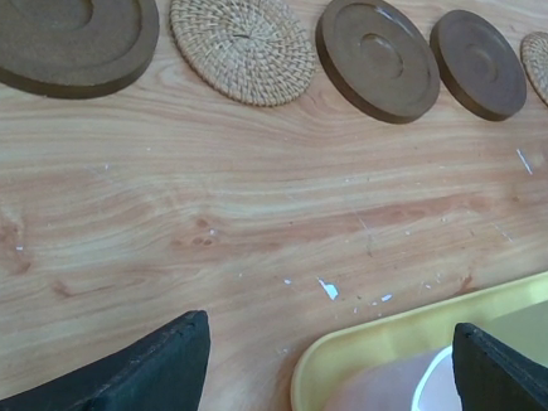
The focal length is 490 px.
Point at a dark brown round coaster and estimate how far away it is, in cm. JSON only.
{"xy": [378, 61], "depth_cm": 37.6}
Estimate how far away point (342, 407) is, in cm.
24.4
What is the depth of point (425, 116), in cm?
39.4
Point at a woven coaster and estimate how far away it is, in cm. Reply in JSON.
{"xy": [238, 34], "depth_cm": 31.7}
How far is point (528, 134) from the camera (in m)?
0.462
